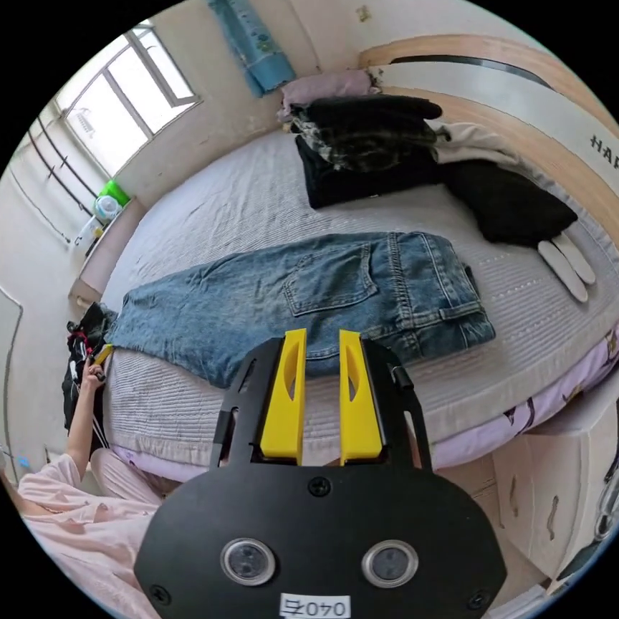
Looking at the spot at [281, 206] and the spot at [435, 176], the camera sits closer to the spot at [435, 176].
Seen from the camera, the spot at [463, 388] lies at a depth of eight inches.
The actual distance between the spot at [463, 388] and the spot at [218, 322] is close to eighteen inches.
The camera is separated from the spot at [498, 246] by eleven inches.
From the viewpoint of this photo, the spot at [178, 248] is thirty inches away.
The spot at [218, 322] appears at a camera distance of sixteen inches.
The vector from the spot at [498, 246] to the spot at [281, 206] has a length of twenty-three inches.
